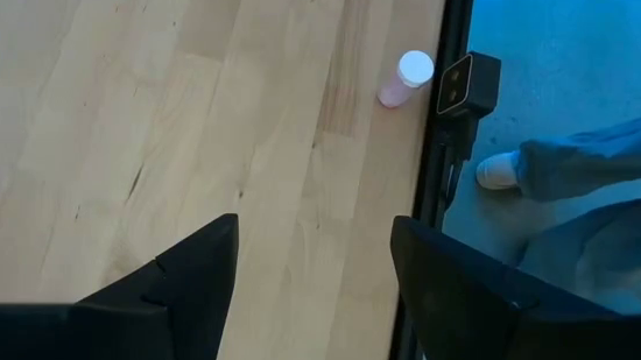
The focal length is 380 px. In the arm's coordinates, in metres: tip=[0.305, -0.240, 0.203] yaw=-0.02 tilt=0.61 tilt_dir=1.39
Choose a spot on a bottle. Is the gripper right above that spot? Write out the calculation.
Bottle: pixel (414, 72)
Where the gripper would land: (268, 255)
Error right in the picture: about 0.103 m
Error up in the picture: about 0.131 m
Picture right, in the arm's axes = (cos(yaw), sin(yaw)) = (cos(-0.02), sin(-0.02)) = (1.000, -0.020)
Picture up, in the arm's axes = (-sin(yaw), cos(yaw)) = (0.020, 1.000)
Move = error right * picture right + error up * picture up = 0.103 * (1.000, -0.020) + 0.131 * (0.020, 1.000) = (0.106, 0.129) m
Goal = tip + move = (0.305, -0.240) + (0.106, 0.129) = (0.411, -0.111) m
Length of the move = sqrt(0.106^2 + 0.129^2) = 0.167 m
Lined up (within 0.02 m)? 0.167 >= 0.02, so no
